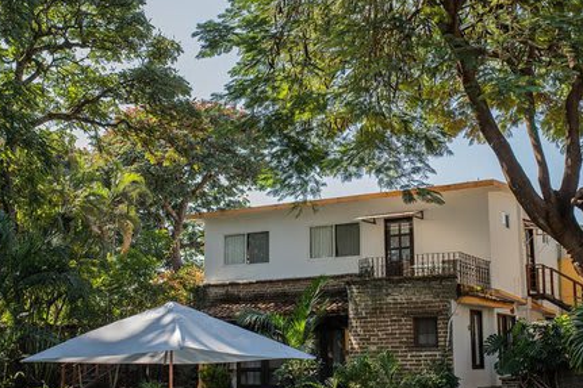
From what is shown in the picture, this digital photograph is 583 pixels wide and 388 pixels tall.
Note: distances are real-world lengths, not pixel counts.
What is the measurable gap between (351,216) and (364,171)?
9.12m

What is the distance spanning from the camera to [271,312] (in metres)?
23.9

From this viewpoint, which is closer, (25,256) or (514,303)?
(25,256)

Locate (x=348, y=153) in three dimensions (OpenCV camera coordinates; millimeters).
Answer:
(1118, -799, 16977)

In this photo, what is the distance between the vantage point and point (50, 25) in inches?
808

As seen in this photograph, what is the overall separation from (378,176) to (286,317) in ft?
24.2

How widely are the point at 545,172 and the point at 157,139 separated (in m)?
10.1

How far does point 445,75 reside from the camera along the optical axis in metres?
17.3

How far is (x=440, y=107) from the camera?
61.6 feet

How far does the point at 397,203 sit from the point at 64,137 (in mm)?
9739

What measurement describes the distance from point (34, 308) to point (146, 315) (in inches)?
440

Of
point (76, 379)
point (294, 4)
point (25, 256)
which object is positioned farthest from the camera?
point (76, 379)

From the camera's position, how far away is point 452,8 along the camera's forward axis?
15376 mm

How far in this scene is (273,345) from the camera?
34.7ft

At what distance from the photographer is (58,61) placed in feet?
70.9

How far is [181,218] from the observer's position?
33299 mm

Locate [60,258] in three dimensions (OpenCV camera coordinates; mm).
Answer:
(-5048, 1416, 18866)

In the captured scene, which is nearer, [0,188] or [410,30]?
[410,30]

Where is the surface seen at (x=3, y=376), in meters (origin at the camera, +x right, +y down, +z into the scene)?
(-7.53, 4.77, 22.61)

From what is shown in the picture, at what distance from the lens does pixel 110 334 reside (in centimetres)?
1014

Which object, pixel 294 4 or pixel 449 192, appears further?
pixel 449 192

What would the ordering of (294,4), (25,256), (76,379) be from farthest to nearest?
1. (76,379)
2. (25,256)
3. (294,4)

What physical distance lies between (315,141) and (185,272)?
12.2 meters
